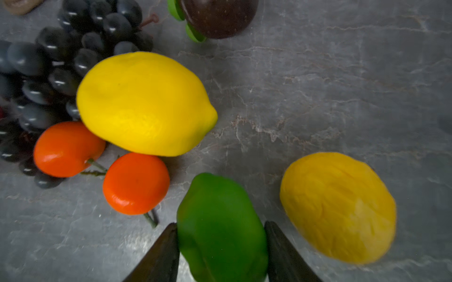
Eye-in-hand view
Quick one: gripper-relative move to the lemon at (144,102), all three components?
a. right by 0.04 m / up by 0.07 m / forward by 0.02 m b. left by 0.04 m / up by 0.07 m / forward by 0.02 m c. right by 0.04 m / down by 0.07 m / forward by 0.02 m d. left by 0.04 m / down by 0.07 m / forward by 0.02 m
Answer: b.
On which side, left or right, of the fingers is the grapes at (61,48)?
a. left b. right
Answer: a.
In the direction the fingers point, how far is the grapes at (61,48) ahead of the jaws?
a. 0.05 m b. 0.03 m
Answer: a.
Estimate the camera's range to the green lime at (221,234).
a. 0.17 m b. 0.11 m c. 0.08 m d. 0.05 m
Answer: c.
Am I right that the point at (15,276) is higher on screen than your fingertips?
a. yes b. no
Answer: b.
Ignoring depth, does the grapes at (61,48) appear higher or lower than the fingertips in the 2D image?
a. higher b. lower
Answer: a.
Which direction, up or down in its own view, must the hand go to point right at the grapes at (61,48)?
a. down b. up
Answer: b.
